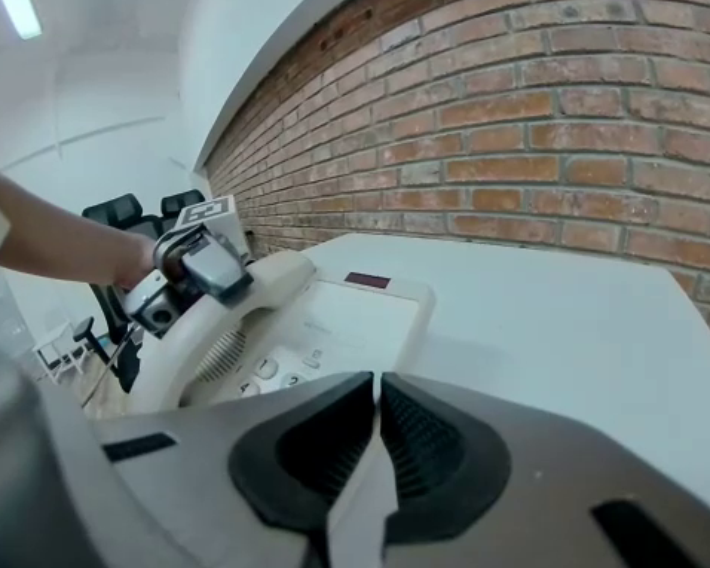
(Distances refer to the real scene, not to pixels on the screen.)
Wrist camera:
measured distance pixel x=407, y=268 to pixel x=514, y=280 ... 18.5 cm
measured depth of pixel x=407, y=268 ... 40.5 cm
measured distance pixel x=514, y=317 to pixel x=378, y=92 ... 58.9 cm
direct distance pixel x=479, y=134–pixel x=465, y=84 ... 11.0 cm
